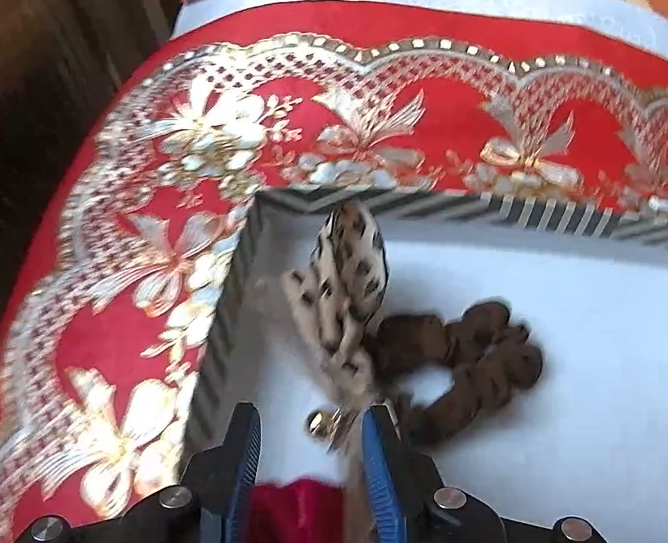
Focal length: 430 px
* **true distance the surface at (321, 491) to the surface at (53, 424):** 14.2 centimeters.
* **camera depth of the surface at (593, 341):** 17.9 centimeters.
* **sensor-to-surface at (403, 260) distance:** 20.9 centimeters.
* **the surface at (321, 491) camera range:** 14.4 centimeters.
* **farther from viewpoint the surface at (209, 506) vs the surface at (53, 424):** The surface at (53, 424).
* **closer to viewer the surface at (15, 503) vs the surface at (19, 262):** The surface at (15, 503).
